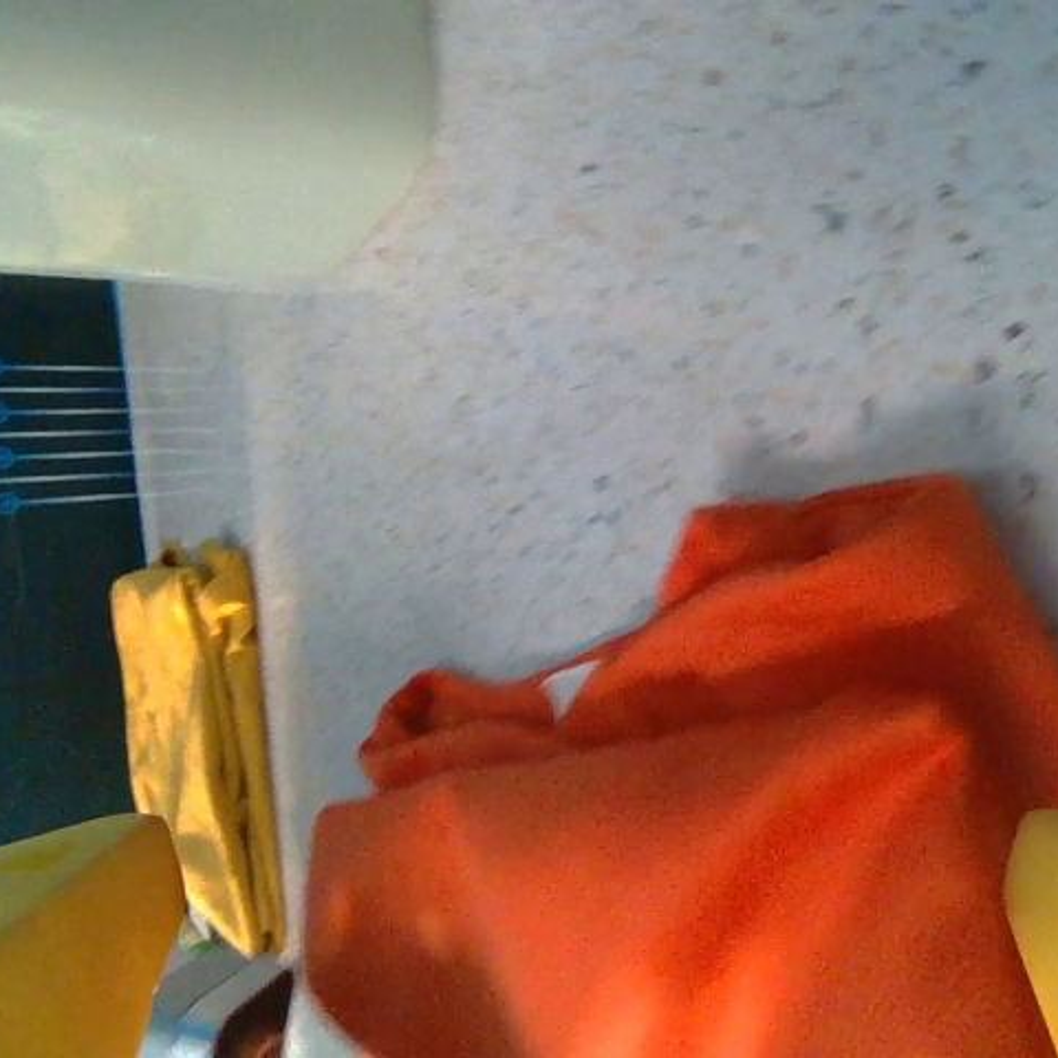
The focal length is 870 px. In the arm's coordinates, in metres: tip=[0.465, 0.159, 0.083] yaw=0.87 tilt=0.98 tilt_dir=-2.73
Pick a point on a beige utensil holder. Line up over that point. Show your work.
Beige utensil holder: at (137, 133)
Going straight down, the gripper lands at: (862, 765)
Offset right in the picture ≈ -0.163 m
Offset up in the picture ≈ 0.124 m
Picture right, in the arm's axes = (cos(yaw), sin(yaw)) = (cos(0.87), sin(0.87)) = (0.645, 0.764)
Picture up, in the arm's axes = (-sin(yaw), cos(yaw)) = (-0.764, 0.645)
Move = offset right * picture right + offset up * picture up = -0.163 * (0.645, 0.764) + 0.124 * (-0.764, 0.645) = (-0.200, -0.045) m
New position = tip + move = (0.465, 0.159) + (-0.200, -0.045) = (0.265, 0.114) m
Distance to move = sqrt((-0.200)^2 + (-0.045)^2) = 0.205 m
Already lined up (within 0.02 m)? 0.205 >= 0.02, so no
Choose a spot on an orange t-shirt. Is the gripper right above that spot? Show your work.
Orange t-shirt: at (752, 796)
Going straight down, the gripper lands at: (862, 765)
Offset right in the picture ≈ -0.016 m
Offset up in the picture ≈ -0.008 m
Picture right, in the arm's axes = (cos(yaw), sin(yaw)) = (cos(0.87), sin(0.87)) = (0.645, 0.764)
Picture up, in the arm's axes = (-sin(yaw), cos(yaw)) = (-0.764, 0.645)
Move = offset right * picture right + offset up * picture up = -0.016 * (0.645, 0.764) + (-0.008) * (-0.764, 0.645) = (-0.004, -0.017) m
New position = tip + move = (0.465, 0.159) + (-0.004, -0.017) = (0.461, 0.142) m
Distance to move = sqrt((-0.004)^2 + (-0.017)^2) = 0.017 m
Lined up (within 0.02 m)? 0.017 < 0.02, so yes
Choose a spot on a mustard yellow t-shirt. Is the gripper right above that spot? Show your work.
Mustard yellow t-shirt: at (203, 730)
Going straight down, the gripper lands at: (862, 765)
Offset right in the picture ≈ -0.399 m
Offset up in the picture ≈ -0.092 m (measured in the arm's xy plane; from this camera angle, the point appears above the landing spot)
Picture right, in the arm's axes = (cos(yaw), sin(yaw)) = (cos(0.87), sin(0.87)) = (0.645, 0.764)
Picture up, in the arm's axes = (-sin(yaw), cos(yaw)) = (-0.764, 0.645)
Move = offset right * picture right + offset up * picture up = -0.399 * (0.645, 0.764) + (-0.092) * (-0.764, 0.645) = (-0.187, -0.364) m
New position = tip + move = (0.465, 0.159) + (-0.187, -0.364) = (0.278, -0.205) m
Distance to move = sqrt((-0.187)^2 + (-0.364)^2) = 0.409 m
Lined up (within 0.02 m)? 0.409 >= 0.02, so no
